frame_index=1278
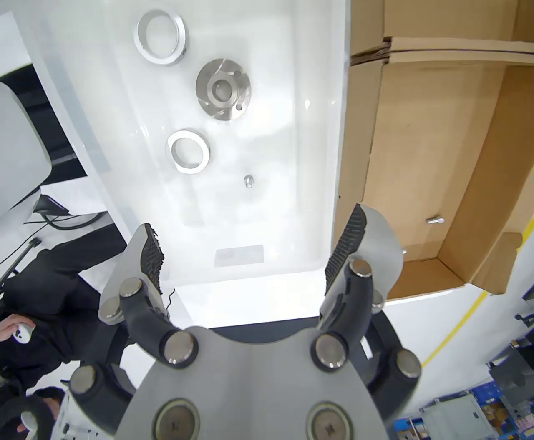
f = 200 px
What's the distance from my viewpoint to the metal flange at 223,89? About 18.9 centimetres.
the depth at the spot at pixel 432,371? About 273.7 centimetres.
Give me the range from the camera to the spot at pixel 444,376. About 289.9 centimetres.
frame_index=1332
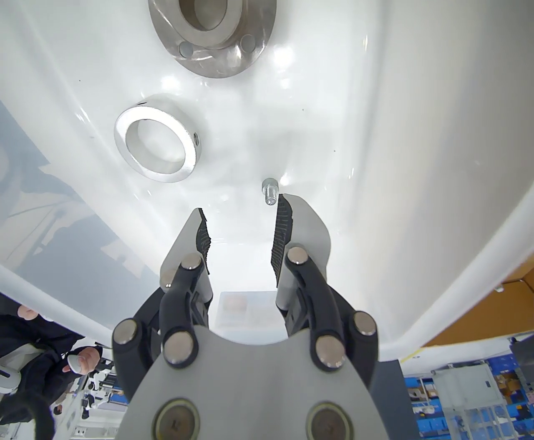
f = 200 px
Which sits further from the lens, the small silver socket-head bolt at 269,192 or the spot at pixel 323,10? The small silver socket-head bolt at 269,192.
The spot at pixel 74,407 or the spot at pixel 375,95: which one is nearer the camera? The spot at pixel 375,95.
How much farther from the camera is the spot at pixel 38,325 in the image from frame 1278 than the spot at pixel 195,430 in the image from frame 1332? 67.3 centimetres.
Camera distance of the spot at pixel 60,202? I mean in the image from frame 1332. About 16.5 centimetres.
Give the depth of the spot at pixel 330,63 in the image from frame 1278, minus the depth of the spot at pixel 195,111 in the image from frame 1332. 7.5 centimetres.
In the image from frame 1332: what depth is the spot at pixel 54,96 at About 11.7 centimetres.
